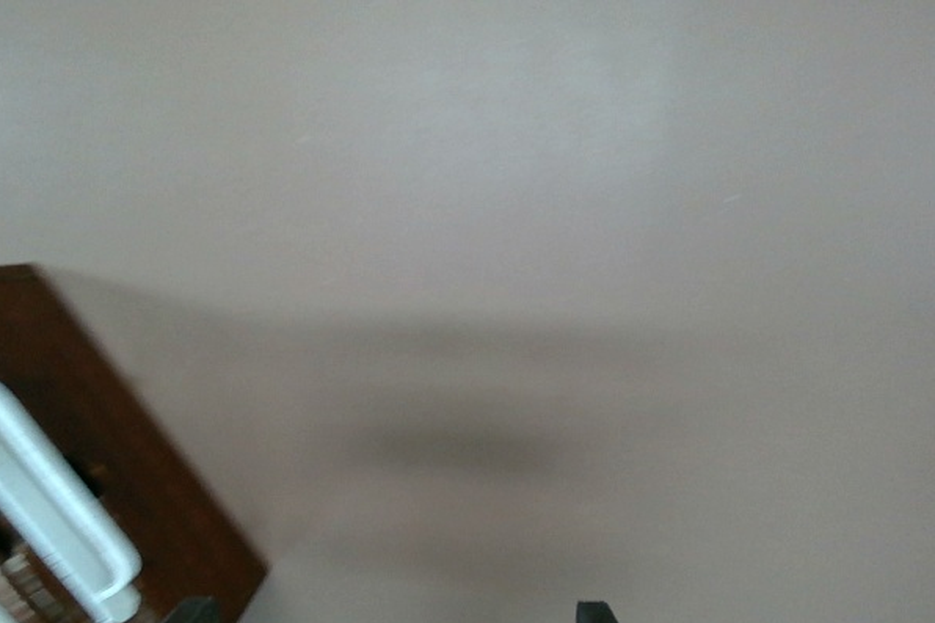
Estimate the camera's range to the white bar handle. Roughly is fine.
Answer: ~398 mm.
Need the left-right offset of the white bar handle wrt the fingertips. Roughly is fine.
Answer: Left: 252 mm.
